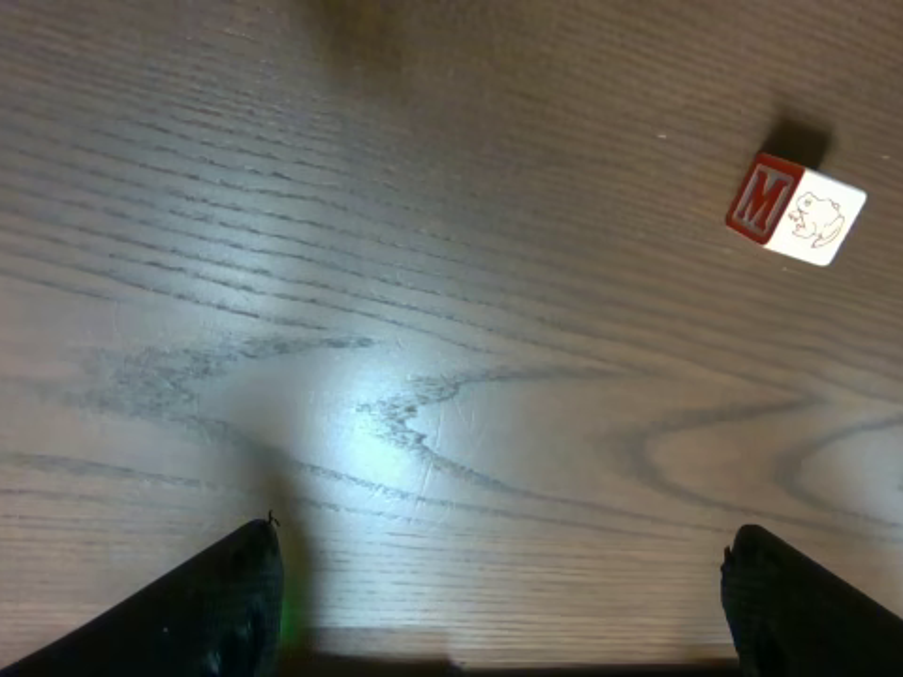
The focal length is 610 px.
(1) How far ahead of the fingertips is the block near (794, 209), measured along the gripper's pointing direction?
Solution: Approx. 14.1cm.
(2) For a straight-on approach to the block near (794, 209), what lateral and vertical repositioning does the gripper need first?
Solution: Right: 10.2cm, up: 1.9cm.
